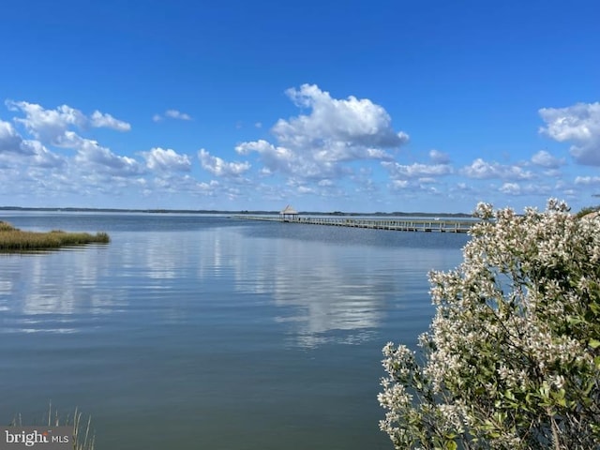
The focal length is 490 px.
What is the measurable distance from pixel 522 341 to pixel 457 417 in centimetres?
147

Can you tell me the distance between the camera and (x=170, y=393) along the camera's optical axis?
13.4 metres

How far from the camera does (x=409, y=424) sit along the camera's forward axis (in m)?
7.26

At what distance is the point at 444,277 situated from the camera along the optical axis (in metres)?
7.28

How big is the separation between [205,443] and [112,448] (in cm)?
195

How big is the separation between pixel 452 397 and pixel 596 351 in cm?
201

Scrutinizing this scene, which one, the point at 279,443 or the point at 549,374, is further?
the point at 279,443

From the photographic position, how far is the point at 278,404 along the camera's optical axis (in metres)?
12.8

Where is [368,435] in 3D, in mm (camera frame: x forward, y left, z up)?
(11305, -1581, -4830)

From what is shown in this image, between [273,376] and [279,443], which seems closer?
[279,443]

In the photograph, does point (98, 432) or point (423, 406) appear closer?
point (423, 406)

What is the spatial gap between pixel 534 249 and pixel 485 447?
11.3ft

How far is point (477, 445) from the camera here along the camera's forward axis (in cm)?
741

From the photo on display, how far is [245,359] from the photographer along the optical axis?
1645 cm

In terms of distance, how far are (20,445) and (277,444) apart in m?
5.03

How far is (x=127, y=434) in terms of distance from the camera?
11.1 metres

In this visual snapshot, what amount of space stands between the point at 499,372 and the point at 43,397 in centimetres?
1201

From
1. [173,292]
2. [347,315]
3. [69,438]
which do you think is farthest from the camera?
[173,292]

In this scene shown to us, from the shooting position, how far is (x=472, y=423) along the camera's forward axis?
6.19 meters

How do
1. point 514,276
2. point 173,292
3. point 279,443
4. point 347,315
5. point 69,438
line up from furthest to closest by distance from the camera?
point 173,292
point 347,315
point 279,443
point 69,438
point 514,276

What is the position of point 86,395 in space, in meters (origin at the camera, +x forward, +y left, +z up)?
(13.21, 5.72, -4.56)

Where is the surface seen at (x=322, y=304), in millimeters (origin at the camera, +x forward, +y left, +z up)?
(26547, -1187, -4269)

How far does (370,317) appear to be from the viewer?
23188mm
